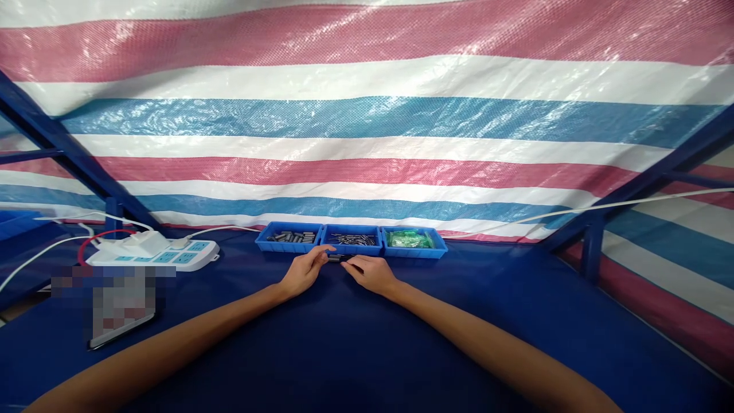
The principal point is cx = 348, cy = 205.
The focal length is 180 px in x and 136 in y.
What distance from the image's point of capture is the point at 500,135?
0.326m

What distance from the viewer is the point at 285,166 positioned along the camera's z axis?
35.8 centimetres

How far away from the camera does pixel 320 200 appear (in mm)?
452

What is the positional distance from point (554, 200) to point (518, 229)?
0.128 metres

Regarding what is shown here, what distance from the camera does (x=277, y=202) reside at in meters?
0.449

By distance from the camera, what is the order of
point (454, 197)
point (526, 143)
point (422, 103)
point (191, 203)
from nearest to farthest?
1. point (422, 103)
2. point (526, 143)
3. point (454, 197)
4. point (191, 203)

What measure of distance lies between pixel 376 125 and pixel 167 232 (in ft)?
2.383

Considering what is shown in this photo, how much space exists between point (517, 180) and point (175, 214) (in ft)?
2.867

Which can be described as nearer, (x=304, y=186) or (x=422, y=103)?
(x=422, y=103)

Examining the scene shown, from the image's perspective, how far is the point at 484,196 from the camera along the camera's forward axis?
42.1 centimetres

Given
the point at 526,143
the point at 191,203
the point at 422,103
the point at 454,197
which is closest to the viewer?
the point at 422,103

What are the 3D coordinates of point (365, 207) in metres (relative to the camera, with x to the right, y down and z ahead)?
(0.041, 0.005, 0.445)

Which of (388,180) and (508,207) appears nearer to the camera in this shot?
(388,180)

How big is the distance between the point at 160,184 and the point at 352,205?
0.470 meters

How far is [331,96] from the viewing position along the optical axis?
288 mm

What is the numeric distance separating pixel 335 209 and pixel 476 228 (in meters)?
0.397

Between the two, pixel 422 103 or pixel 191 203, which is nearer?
pixel 422 103

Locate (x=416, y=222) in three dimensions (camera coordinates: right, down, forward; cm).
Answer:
(18.1, 5.9, 48.8)

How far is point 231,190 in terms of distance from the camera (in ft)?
1.356

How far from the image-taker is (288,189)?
41.6 centimetres

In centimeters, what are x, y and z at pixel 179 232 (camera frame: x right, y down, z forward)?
(-52.9, 10.7, 55.7)

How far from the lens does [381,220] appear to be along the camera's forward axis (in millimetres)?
477

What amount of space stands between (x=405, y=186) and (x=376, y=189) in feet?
0.219
